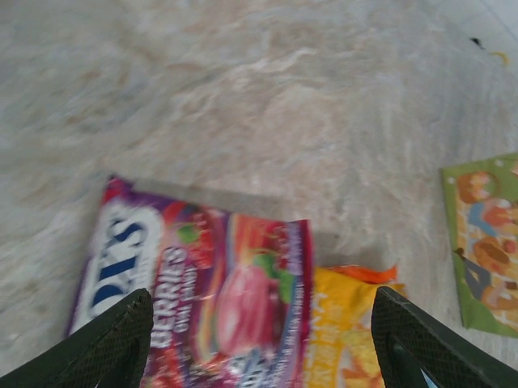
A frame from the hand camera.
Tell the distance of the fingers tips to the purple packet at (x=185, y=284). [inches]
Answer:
3.8 in.
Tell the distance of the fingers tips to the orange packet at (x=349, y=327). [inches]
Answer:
6.0 in.
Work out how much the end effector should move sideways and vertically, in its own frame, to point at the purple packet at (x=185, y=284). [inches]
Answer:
1.7 in left, 2.1 in down.
